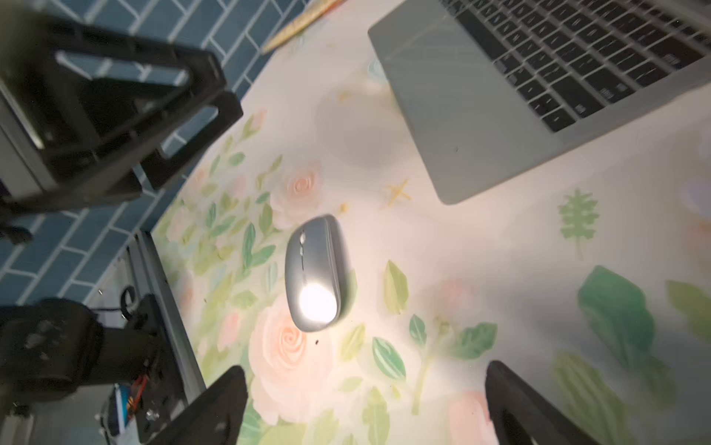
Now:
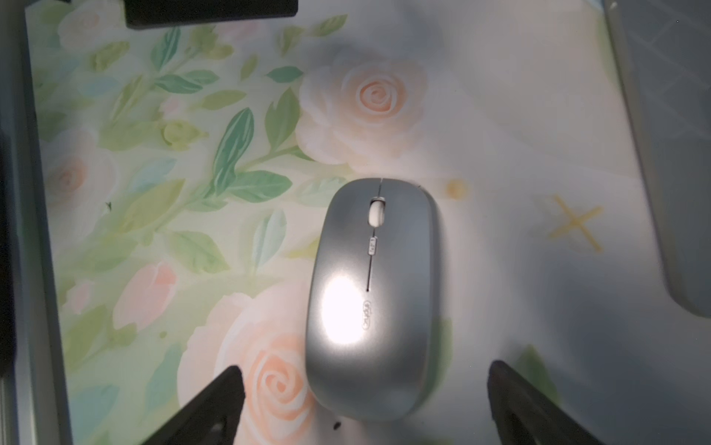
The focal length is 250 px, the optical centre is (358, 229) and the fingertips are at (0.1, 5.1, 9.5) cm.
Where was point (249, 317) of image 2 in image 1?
[271, 315]
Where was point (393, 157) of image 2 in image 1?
[315, 208]
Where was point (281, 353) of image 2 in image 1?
[288, 324]
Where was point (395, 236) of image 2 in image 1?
[313, 242]
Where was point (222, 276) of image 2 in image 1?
[256, 304]
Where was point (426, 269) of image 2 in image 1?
[327, 249]
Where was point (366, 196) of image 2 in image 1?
[299, 233]
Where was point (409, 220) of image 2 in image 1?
[318, 232]
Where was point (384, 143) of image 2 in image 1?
[310, 204]
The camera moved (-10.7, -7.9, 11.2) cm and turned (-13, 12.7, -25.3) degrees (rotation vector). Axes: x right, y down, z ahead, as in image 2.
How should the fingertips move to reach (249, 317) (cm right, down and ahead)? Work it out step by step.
In image 1: (271, 315)
Lens distortion: small
With the camera's turn undone = (271, 315) rotated by (13, -12.7, 25.3) degrees = (189, 202)
Disparity in y = 202 - 317 = -115 px
Pixels from centre = 202 - 229 = -27 px
Depth = (focal length * move down - pixels from centre * move ahead) / disparity = (250 * (-7.9) - (-27) * 11.2) / (-115) = (-1975 - (-302.4)) / (-115) = -1672.6 / (-115) = 14.5 cm
Right of the camera ≈ -6.4 cm
Down from the camera ≈ 4.8 cm
Offset = (right, down, depth) - fingertips = (-6.4, 4.8, 14.5) - (0.1, 5.1, 9.5) = (-6.5, -0.3, 5.0) cm
If I closed now, would that point be between the fingertips? no
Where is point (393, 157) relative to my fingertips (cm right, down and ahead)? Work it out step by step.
In image 1: (315, 208)
Lens distortion: small
With the camera's turn undone = (315, 208) rotated by (13, -12.7, 25.3) degrees = (281, 115)
Disparity in x = 281 - 393 = -112 px
Pixels from centre = 281 - 358 = -77 px
Depth = (focal length * move right - pixels from centre * move ahead) / disparity = (250 * (-10.7) - (-77) * 11.2) / (-112) = (-2675 - (-862.4)) / (-112) = -1812.6 / (-112) = 16.2 cm
Right of the camera ≈ 2.3 cm
Down from the camera ≈ -4.4 cm
Offset = (right, down, depth) - fingertips = (2.3, -4.4, 16.2) - (0.1, 5.1, 9.5) = (2.2, -9.5, 6.7) cm
If I closed now, would that point be between the fingertips? no
